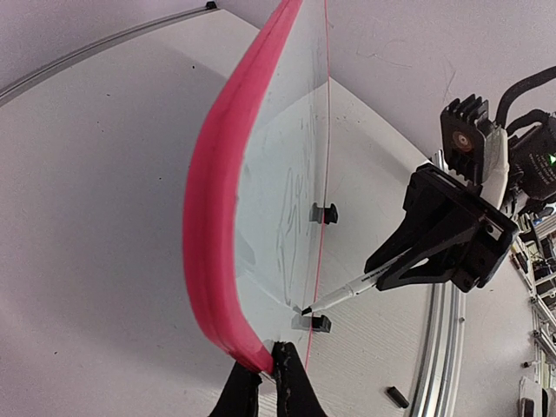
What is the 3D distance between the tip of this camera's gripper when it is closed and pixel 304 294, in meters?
0.253

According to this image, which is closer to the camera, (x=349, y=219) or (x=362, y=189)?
(x=349, y=219)

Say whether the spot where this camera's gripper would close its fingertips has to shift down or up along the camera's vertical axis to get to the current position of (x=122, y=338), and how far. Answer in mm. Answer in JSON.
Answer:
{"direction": "down", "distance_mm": 75}

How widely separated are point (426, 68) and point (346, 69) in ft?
0.669

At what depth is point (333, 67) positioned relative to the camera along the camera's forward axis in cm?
69.5

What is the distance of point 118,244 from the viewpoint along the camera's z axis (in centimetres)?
27.8

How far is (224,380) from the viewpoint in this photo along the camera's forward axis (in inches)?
10.01

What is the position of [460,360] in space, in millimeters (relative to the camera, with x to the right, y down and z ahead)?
(326, 270, 386)

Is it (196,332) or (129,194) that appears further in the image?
(129,194)

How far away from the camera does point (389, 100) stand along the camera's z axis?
2.256 ft

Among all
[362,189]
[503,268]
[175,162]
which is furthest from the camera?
[503,268]

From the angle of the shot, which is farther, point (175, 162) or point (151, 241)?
point (175, 162)

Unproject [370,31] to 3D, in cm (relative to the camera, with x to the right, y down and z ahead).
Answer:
(23.9, -41.0, 59.8)

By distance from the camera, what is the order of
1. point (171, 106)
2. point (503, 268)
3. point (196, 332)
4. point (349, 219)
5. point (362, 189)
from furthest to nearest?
point (503, 268)
point (362, 189)
point (349, 219)
point (171, 106)
point (196, 332)

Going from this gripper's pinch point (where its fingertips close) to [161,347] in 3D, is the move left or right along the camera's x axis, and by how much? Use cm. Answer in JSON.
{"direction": "left", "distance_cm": 10.5}

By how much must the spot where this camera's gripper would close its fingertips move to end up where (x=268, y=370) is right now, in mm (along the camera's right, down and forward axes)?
(-1, -3, -17)

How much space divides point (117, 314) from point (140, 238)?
0.085m

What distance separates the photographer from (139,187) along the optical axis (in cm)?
32.1

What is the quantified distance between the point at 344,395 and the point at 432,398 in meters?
0.166

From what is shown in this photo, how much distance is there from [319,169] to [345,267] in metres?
0.161

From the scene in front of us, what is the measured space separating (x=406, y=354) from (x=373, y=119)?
52.6 cm

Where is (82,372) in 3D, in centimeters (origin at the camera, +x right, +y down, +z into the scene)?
(-17.1, 15.3, 20.0)

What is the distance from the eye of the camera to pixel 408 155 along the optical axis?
0.658 meters

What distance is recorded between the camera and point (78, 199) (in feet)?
0.916

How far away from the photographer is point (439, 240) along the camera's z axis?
18.2cm

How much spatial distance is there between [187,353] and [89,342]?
96mm

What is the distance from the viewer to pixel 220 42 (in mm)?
566
